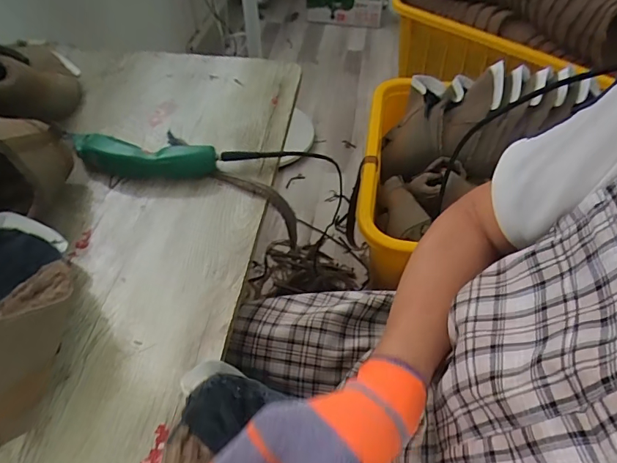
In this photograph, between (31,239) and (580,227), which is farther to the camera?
(31,239)

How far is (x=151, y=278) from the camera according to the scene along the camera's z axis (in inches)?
19.98

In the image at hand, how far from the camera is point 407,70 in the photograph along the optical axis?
1.495 m

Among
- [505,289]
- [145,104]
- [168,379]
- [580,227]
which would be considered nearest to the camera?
[580,227]

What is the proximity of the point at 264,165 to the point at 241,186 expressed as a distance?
0.050 metres

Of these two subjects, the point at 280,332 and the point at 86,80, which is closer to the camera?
the point at 280,332

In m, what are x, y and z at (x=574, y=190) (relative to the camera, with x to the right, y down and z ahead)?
(0.166, -0.026, 0.267)

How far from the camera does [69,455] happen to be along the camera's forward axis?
38.3 cm

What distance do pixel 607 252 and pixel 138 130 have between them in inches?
26.36

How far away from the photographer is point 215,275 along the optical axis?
20.16 inches

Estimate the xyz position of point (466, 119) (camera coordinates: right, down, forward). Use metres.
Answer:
(0.340, -0.241, 0.919)

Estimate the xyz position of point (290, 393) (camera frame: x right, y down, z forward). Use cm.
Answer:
(-2.1, 18.6, 49.0)

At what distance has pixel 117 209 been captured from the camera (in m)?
0.589

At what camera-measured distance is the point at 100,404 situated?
0.412 metres

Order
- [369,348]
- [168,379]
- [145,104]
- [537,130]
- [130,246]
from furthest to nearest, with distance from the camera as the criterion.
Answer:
1. [537,130]
2. [145,104]
3. [130,246]
4. [369,348]
5. [168,379]

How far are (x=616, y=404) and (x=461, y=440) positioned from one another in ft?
0.361

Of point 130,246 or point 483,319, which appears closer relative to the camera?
point 483,319

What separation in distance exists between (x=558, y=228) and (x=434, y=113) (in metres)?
0.728

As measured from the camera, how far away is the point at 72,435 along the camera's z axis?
1.288 feet

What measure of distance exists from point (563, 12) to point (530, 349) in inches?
46.33

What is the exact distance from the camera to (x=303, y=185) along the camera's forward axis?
4.454 feet

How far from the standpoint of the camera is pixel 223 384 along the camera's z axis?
16.17 inches

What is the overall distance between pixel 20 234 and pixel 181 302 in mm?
211
